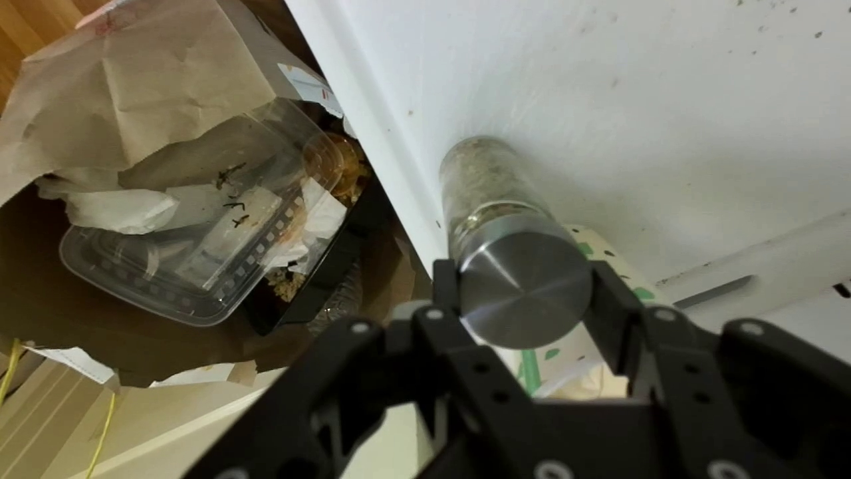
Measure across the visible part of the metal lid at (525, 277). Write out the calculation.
Real size ~ 4.3 cm
Endpoints: (525, 214), (525, 348)
Apparent size = 348 - 214 = 134 px
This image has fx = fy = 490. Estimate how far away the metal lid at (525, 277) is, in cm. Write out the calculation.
Distance = focal length * real size / apparent size = 490 * 4.3 / 134 = 15.7 cm
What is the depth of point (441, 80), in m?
0.23
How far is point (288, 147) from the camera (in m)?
0.47
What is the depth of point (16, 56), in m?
1.15
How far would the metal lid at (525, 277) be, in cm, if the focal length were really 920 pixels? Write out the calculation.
Distance = focal length * real size / apparent size = 920 * 4.3 / 134 = 29.5 cm
